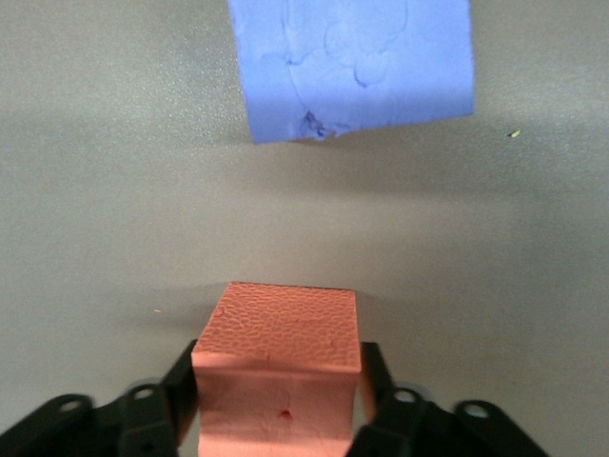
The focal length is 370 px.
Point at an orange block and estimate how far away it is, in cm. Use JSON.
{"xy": [276, 352], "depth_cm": 12.8}
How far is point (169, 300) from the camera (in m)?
0.183
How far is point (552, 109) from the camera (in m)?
0.151
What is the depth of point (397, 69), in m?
0.097
